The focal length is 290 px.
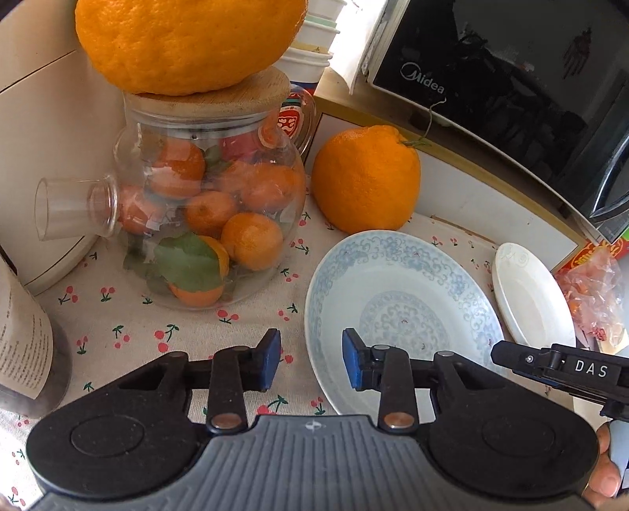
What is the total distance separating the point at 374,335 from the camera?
0.643ft

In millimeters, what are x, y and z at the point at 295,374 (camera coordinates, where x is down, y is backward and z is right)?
(63, -164, -9)

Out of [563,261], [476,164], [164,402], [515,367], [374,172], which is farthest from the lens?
[563,261]

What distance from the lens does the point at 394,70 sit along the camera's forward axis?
173 millimetres

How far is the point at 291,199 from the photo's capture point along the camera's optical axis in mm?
176

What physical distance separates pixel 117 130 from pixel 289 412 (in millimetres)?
193

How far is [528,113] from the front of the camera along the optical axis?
178 millimetres

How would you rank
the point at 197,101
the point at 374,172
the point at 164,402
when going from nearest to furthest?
the point at 164,402 < the point at 197,101 < the point at 374,172

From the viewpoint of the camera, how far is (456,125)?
200 millimetres

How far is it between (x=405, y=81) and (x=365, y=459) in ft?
0.747

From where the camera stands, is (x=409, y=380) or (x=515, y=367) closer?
(x=409, y=380)

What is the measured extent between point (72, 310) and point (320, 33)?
0.802ft

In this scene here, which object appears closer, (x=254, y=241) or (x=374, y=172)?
(x=254, y=241)

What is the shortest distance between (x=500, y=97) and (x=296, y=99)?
16.8 cm

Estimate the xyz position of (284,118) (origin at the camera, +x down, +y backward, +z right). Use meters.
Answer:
(-0.109, -0.195, -0.020)

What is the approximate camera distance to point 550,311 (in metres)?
0.290

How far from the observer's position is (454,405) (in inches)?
2.41

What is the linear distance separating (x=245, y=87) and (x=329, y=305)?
0.140 m

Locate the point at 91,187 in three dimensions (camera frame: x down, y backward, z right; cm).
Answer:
(-3.6, -10.1, -10.0)

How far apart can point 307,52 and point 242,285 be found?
0.161m

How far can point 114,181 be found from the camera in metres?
0.107

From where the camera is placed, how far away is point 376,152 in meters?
0.196

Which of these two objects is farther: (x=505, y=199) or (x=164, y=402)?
(x=505, y=199)
